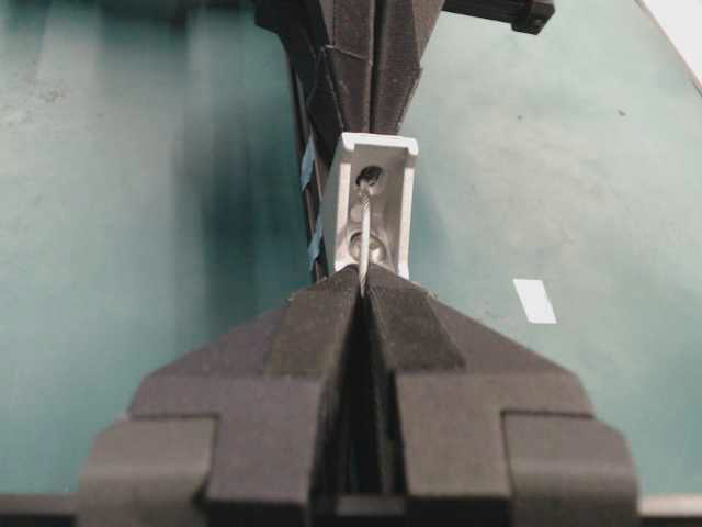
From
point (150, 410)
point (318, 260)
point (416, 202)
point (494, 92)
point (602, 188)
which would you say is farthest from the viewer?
point (494, 92)

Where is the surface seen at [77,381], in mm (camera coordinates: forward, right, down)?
(181, -68, 32)

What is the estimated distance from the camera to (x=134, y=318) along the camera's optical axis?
7.71 inches

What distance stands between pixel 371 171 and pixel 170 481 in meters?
0.108

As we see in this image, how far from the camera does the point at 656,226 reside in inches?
10.58

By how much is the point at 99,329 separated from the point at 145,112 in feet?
0.300

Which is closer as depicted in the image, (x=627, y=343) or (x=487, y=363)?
(x=487, y=363)

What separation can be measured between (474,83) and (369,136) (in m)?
0.150

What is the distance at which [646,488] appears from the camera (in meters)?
0.197

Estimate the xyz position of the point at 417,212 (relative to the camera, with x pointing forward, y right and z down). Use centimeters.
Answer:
(24.7, 2.7, -1.6)

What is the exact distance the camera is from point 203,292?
0.206 metres

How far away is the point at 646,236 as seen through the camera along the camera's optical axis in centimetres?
26.4

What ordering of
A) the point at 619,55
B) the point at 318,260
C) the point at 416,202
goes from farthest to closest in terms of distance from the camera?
1. the point at 619,55
2. the point at 416,202
3. the point at 318,260

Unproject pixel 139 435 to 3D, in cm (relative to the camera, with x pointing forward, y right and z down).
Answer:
(8.9, -2.6, 2.3)

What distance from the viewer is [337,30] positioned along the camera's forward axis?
17.8cm

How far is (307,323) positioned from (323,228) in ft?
0.228

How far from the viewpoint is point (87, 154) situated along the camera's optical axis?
0.755 ft

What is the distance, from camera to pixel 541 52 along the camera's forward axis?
0.331 meters

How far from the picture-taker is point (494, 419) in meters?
0.089

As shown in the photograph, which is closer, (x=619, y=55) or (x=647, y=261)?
(x=647, y=261)

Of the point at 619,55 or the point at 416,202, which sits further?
the point at 619,55

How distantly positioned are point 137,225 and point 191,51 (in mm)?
93

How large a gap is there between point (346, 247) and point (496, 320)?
0.071 meters
